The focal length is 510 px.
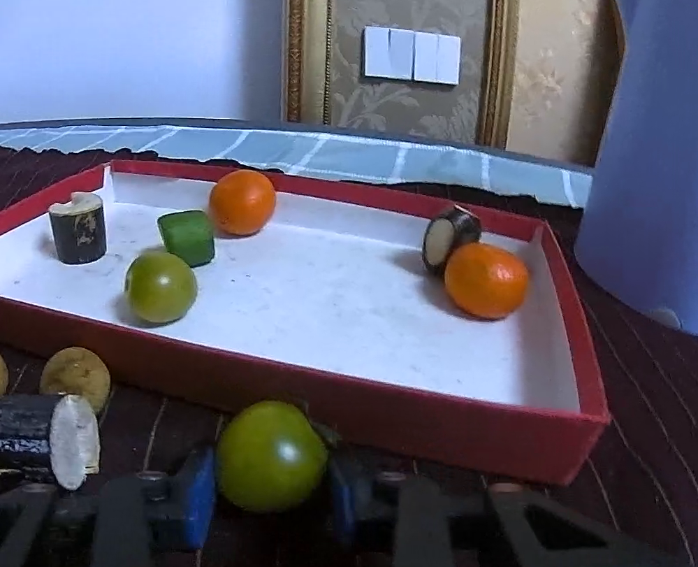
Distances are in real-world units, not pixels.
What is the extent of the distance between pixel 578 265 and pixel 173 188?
0.295 metres

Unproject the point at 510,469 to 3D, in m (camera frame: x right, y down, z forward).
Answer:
(0.058, 0.062, 0.167)

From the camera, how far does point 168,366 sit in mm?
178

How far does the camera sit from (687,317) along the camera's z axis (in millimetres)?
282

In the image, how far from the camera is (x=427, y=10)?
2.707 feet

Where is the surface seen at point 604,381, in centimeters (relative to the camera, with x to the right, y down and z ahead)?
(12.6, 4.4, 23.1)

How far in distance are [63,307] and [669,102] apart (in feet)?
1.201

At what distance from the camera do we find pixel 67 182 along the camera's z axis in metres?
0.322

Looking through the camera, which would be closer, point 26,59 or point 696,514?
point 696,514

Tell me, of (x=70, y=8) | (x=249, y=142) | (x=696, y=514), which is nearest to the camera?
(x=696, y=514)

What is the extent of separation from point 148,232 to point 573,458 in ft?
0.929

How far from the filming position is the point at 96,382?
0.173 metres

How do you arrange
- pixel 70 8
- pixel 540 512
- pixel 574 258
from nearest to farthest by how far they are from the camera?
pixel 540 512 → pixel 574 258 → pixel 70 8

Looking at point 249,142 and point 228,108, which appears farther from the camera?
point 228,108

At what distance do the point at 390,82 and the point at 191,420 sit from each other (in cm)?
81.5

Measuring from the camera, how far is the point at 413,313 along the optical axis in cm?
26.3

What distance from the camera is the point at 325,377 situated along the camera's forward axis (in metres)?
0.162

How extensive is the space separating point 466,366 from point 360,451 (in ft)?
0.241

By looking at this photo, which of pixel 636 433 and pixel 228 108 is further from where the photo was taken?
pixel 228 108

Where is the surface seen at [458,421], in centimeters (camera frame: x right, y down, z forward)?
(3.6, 4.3, 16.0)

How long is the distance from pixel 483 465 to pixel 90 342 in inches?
6.01

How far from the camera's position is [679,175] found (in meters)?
0.266

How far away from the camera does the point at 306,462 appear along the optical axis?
0.416 feet
